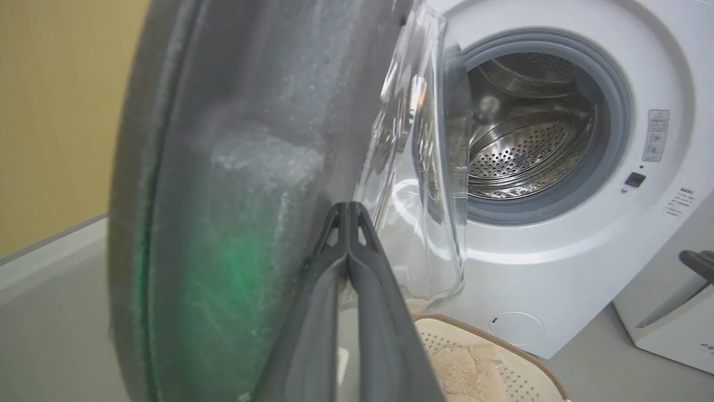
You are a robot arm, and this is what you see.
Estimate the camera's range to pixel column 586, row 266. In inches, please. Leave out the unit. 19
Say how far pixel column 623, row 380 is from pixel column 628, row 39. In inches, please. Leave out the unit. 31
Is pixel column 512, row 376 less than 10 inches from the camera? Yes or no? no
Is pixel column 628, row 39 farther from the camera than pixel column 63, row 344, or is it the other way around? pixel column 63, row 344
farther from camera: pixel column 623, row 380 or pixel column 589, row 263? pixel column 623, row 380
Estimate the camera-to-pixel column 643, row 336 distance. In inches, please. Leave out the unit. 28
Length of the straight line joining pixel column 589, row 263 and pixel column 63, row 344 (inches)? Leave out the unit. 40
